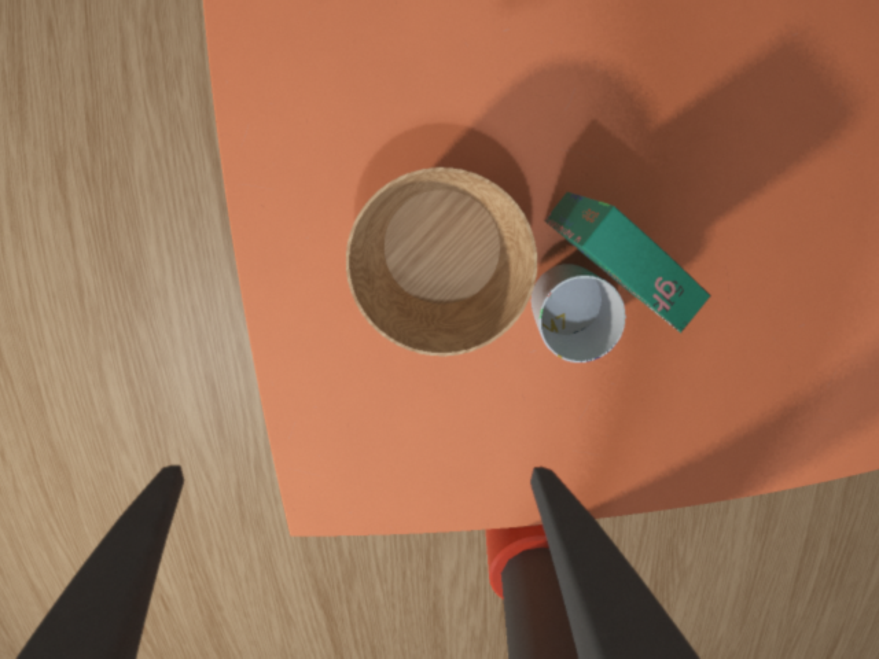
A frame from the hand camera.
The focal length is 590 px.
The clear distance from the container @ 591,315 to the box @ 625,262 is 0.6 centimetres.
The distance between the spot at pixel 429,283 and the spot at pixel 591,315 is 13.4 centimetres.
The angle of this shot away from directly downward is 17 deg.
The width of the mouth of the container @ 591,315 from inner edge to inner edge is 6.2 centimetres.
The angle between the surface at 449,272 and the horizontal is 0 deg.
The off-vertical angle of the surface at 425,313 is 15 deg.
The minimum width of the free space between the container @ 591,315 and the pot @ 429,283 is 1.6 centimetres.
